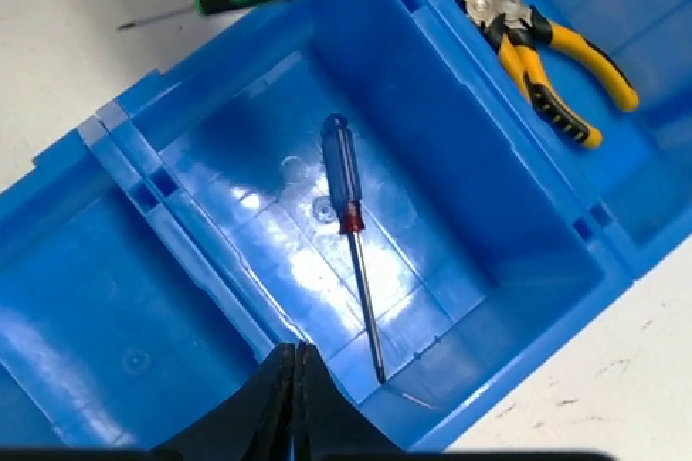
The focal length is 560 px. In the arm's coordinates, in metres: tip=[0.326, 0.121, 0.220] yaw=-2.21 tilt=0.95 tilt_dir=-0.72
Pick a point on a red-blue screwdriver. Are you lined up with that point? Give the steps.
Red-blue screwdriver: pixel (339, 155)
Spot straight below the gripper: (270, 337)
Gap right in the image ~ 0.042 m
Gap up in the image ~ 0.117 m
Image right, in the arm's axes = (cos(yaw), sin(yaw)) = (cos(-2.21), sin(-2.21)) = (-0.597, -0.803)
Image up, in the arm's axes = (-sin(yaw), cos(yaw)) = (0.803, -0.597)
Move = gap right * image right + gap up * image up = 0.042 * (-0.597, -0.803) + 0.117 * (0.803, -0.597) = (0.069, -0.104) m
Target = tip + move = (0.326, 0.121) + (0.069, -0.104) = (0.395, 0.017) m
Length of the move = sqrt(0.069**2 + (-0.104)**2) = 0.125 m
Lined up (within 0.02 m)? 0.125 >= 0.02, so no
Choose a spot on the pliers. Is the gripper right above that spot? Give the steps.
Pliers: pixel (512, 24)
Spot straight below the gripper: (270, 337)
Gap right in the image ~ 0.153 m
Gap up in the image ~ 0.206 m
Image right, in the arm's axes = (cos(yaw), sin(yaw)) = (cos(-2.21), sin(-2.21)) = (-0.597, -0.803)
Image up, in the arm's axes = (-sin(yaw), cos(yaw)) = (0.803, -0.597)
Move = gap right * image right + gap up * image up = 0.153 * (-0.597, -0.803) + 0.206 * (0.803, -0.597) = (0.074, -0.246) m
Target = tip + move = (0.326, 0.121) + (0.074, -0.246) = (0.400, -0.125) m
Length of the move = sqrt(0.074**2 + (-0.246)**2) = 0.257 m
Lined up (within 0.02 m)? 0.257 >= 0.02, so no
